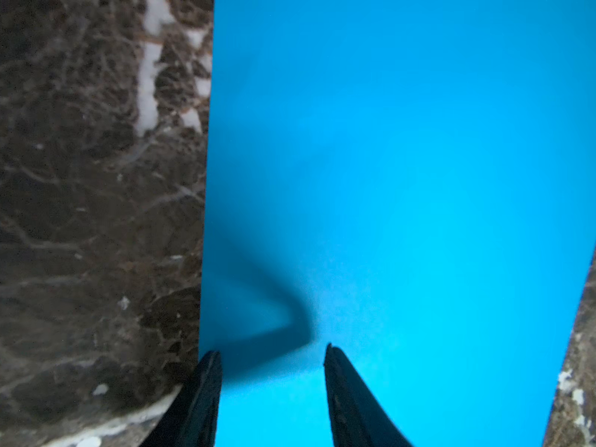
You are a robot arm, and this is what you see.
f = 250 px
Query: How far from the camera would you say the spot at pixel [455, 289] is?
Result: 119 mm
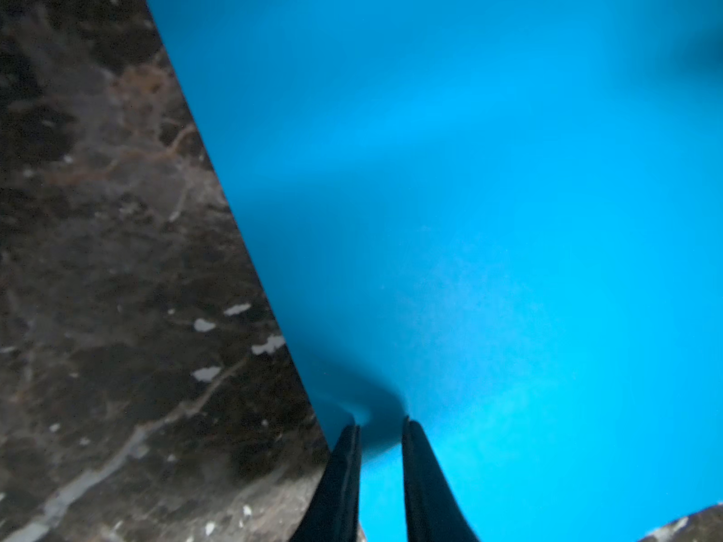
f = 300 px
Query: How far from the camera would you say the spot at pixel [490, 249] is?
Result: 82 mm
